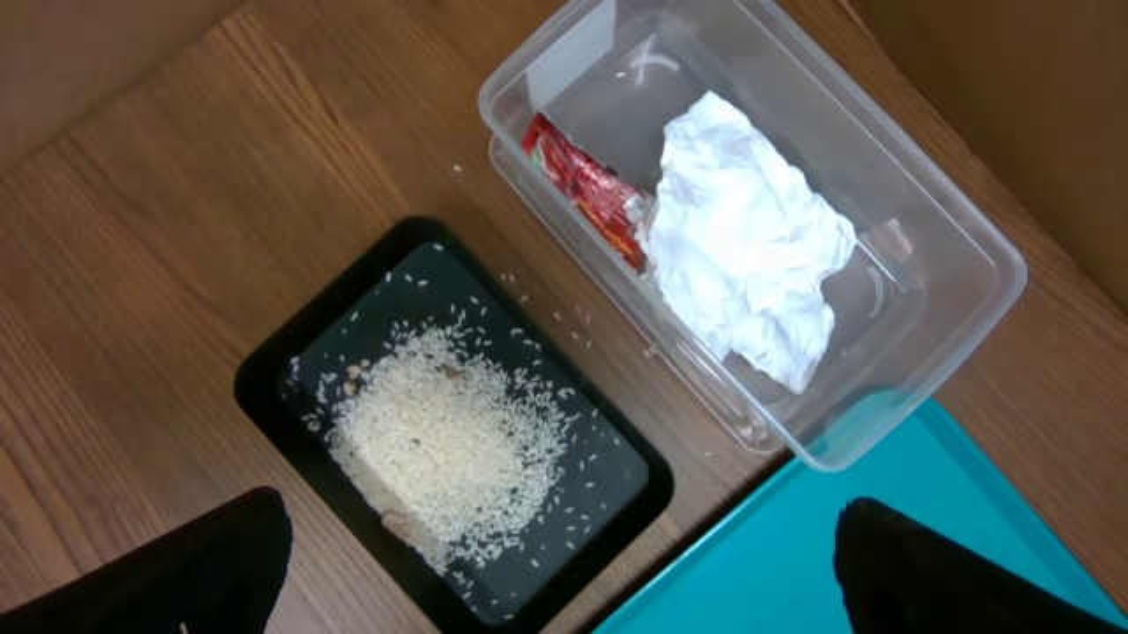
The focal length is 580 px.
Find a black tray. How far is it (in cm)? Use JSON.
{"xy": [335, 335], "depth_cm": 43.0}
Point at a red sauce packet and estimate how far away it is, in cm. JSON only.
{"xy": [608, 201], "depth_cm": 42.9}
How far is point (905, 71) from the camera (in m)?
0.470
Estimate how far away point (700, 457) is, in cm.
43.0
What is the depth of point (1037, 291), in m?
0.453
